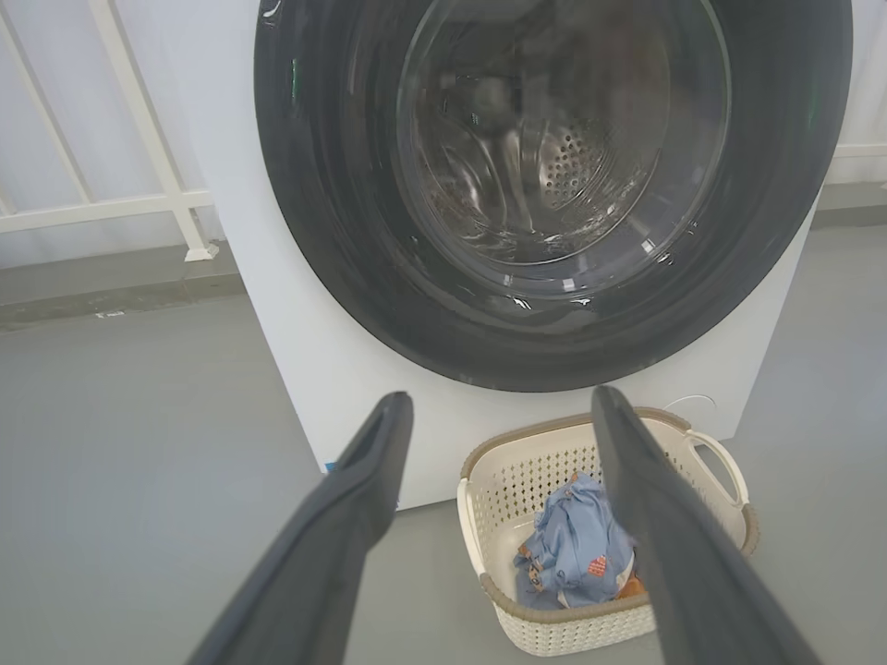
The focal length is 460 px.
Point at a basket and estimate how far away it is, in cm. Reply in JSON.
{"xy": [571, 632], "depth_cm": 40.5}
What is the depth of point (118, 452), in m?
0.705
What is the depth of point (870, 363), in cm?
85.1
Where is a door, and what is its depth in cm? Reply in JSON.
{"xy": [329, 240], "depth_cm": 35.2}
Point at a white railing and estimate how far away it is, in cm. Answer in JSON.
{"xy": [62, 212], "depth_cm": 100.9}
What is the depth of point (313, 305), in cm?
41.1
